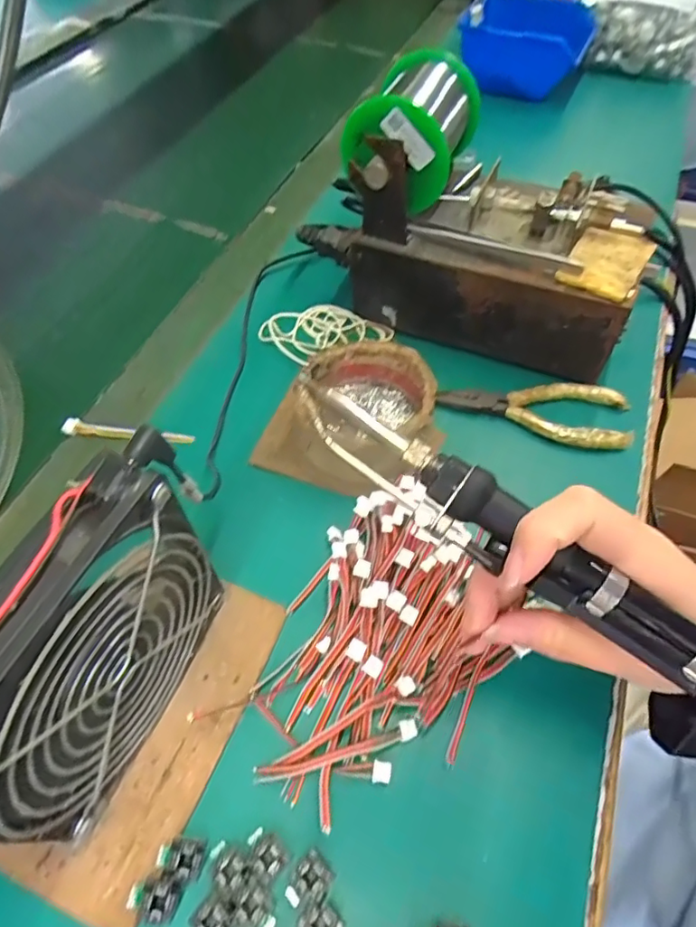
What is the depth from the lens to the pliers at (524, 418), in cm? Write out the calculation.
Edge pixels: (438, 392), (622, 410)
True size parallel to the image plane ≈ 11.9 cm
Size in pixels = √((622 - 438)² + (410 - 392)²) = 185 px
Focal length ≈ 550 px
Distance from the camera = focal length × true size / size in pixels = 550 × 11.9 / 185 = 35.4 cm
